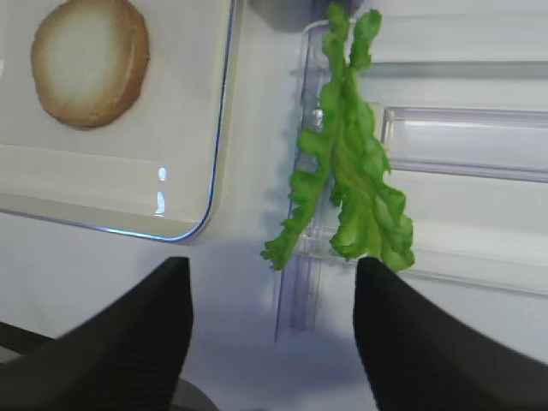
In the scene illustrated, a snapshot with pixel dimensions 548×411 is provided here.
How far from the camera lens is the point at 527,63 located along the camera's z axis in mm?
216

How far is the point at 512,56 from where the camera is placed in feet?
0.72

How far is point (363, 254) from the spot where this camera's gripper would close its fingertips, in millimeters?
74

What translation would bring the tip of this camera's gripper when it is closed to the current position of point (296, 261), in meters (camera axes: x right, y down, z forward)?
(0.013, 0.017, 0.135)

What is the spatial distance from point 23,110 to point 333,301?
0.28 m

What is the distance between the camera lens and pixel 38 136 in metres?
0.33

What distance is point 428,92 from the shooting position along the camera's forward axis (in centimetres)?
23.3

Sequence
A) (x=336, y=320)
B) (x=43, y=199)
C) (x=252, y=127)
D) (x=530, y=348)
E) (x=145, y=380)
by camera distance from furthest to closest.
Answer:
(x=43, y=199), (x=252, y=127), (x=336, y=320), (x=530, y=348), (x=145, y=380)

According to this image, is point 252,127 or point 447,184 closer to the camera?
point 447,184

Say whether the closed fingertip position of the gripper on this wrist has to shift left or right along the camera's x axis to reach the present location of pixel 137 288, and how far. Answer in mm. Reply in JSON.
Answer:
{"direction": "left", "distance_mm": 32}

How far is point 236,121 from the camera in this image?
274 millimetres

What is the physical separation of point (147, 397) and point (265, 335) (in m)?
0.19

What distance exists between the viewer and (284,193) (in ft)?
0.86

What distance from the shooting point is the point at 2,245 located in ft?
1.12

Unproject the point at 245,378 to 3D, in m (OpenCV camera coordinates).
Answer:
(-0.020, 0.119, 0.268)

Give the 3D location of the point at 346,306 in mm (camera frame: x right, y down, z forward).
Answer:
(41, 67, 246)

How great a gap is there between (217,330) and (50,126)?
0.20m

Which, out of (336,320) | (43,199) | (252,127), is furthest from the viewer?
(43,199)

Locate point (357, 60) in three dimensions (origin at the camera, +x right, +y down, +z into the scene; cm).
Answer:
(2.7, -4.4, 14.0)

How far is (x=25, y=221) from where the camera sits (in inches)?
13.20

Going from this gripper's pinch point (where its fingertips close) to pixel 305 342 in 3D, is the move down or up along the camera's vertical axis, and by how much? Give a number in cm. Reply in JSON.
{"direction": "down", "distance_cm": 6.6}

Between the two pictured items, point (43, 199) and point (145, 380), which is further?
point (43, 199)

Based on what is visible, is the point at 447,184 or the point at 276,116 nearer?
the point at 447,184

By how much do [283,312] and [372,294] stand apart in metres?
0.17

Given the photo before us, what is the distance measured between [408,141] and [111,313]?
7.57 inches

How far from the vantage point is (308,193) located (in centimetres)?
13.7

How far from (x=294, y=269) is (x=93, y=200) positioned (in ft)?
0.53
